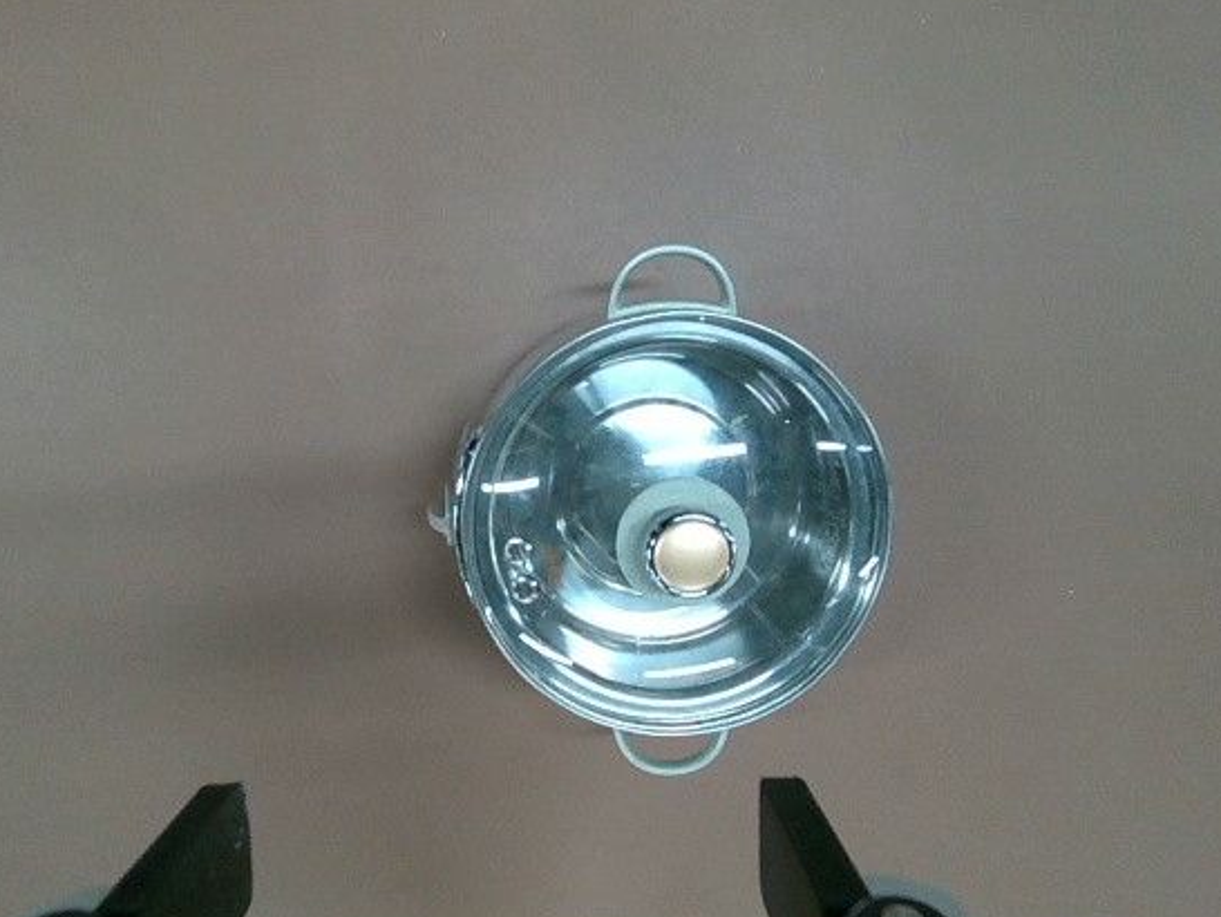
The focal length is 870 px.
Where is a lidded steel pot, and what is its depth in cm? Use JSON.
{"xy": [671, 535], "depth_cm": 43.1}
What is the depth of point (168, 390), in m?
0.593
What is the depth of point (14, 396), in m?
0.592
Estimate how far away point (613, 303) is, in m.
0.520
